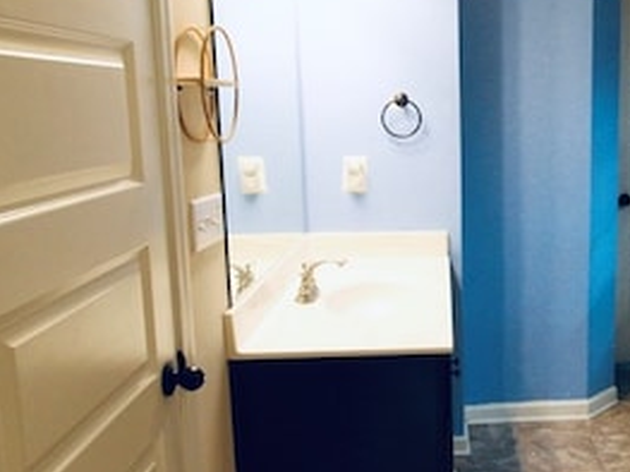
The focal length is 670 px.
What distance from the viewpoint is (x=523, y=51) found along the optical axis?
267cm

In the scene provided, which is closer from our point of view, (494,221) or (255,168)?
(255,168)

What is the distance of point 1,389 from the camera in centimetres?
92

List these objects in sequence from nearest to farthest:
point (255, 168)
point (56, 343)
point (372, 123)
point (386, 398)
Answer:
point (56, 343)
point (386, 398)
point (255, 168)
point (372, 123)

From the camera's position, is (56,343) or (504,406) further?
(504,406)

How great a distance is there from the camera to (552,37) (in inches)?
104

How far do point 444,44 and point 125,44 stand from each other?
152 cm

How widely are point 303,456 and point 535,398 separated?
1557mm

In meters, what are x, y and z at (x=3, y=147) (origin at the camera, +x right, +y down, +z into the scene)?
(-0.35, -0.11, 0.91)

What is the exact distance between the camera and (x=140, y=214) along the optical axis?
4.17 ft

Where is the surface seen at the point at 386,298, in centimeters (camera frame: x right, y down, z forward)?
(25, 20, 223)

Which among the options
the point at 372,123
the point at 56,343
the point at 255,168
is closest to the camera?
the point at 56,343

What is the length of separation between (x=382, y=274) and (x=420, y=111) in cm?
64

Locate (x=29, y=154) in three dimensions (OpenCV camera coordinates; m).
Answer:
(-0.34, -0.11, 0.96)

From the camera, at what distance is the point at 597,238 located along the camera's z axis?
2865 mm

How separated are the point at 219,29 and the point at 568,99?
1666 millimetres

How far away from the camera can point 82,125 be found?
108cm

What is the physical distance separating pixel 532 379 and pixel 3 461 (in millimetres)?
2449

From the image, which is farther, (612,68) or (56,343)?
(612,68)

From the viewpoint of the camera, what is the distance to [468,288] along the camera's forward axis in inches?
114

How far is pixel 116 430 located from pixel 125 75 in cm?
58

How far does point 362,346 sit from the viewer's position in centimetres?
170

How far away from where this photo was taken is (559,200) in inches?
109
